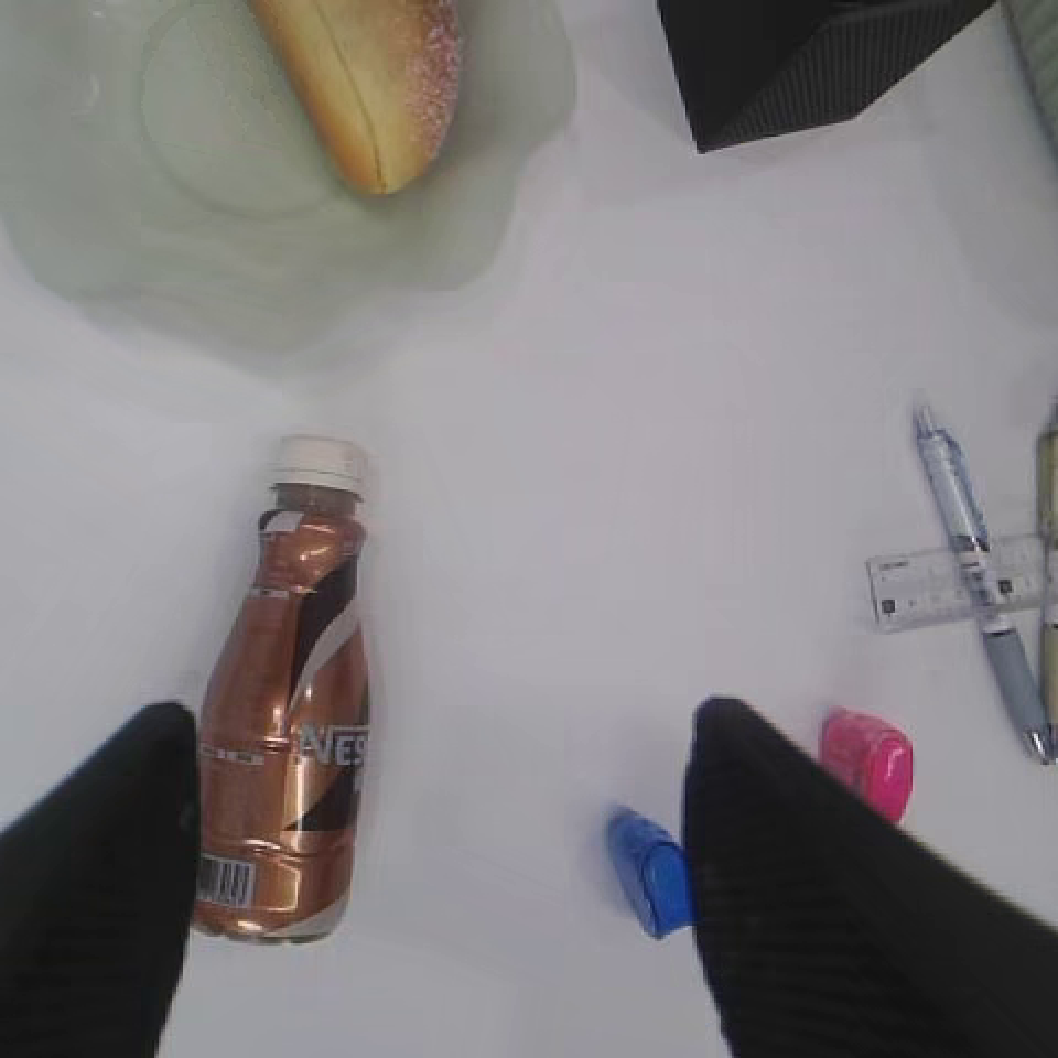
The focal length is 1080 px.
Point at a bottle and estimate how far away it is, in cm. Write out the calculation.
Location: (283, 748)
Opposite edges: (277, 941), (294, 436)
Size in pixels = √((294 - 277)² + (941 - 436)²) = 505 px
Actual size ≈ 16.2 cm
Distance = focal length · actual size / size in pixels = 1080 · 16.2 / 505 = 34.6 cm
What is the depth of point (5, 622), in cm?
39.3
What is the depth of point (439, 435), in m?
0.419
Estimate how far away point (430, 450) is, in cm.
41.8
